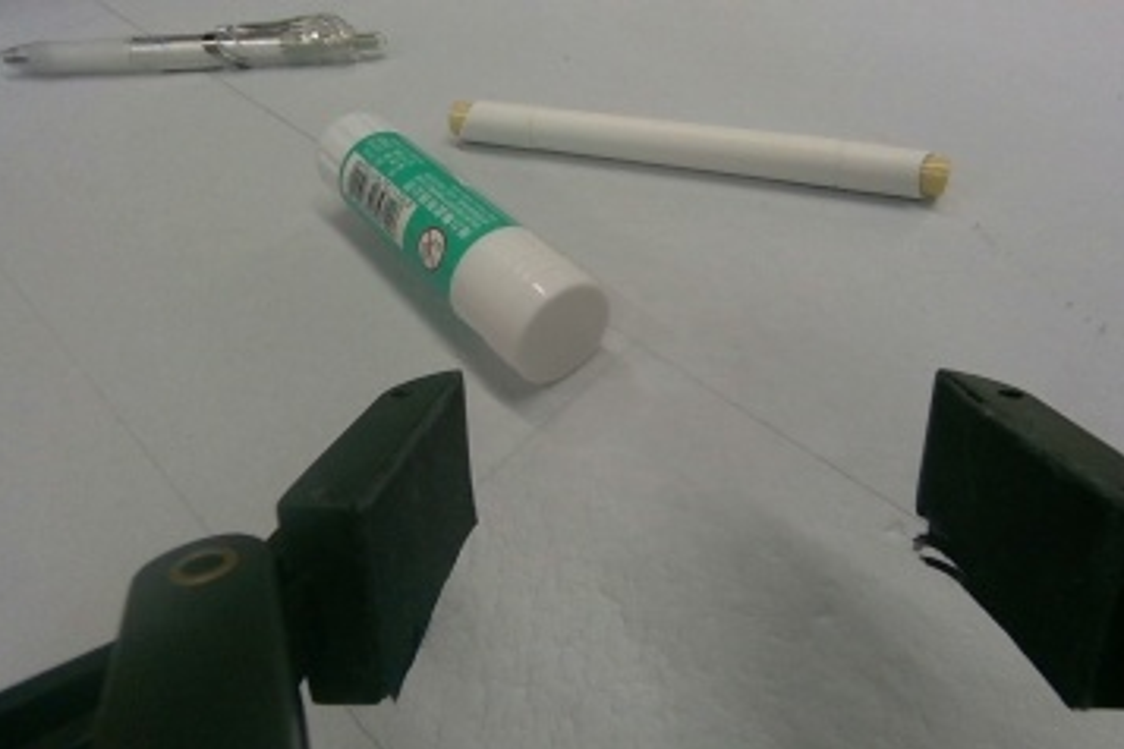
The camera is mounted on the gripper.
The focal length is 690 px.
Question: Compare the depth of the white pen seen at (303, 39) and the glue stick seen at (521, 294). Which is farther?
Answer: Farther: the white pen

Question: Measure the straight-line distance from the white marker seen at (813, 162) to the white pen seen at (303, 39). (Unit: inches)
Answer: Close to 7.8 inches.

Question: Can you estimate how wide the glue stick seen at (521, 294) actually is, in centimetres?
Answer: It measures about 2.1 centimetres.

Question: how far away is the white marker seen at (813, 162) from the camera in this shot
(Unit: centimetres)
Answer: Around 18.7 centimetres.

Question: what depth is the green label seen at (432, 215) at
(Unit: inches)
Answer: Around 6.2 inches.

